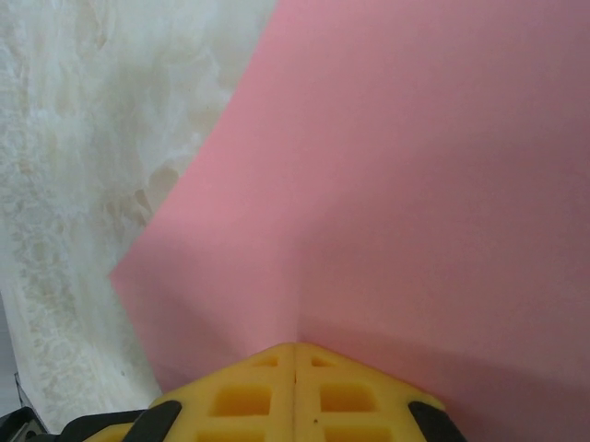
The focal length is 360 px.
The camera sees pixel [546, 52] at a depth of 2 in.
Between pixel [387, 119] and pixel [127, 33], the greater distance from the camera belongs to pixel [127, 33].
The segment joining pixel [477, 420] and pixel [127, 33] has a length of 6 in.
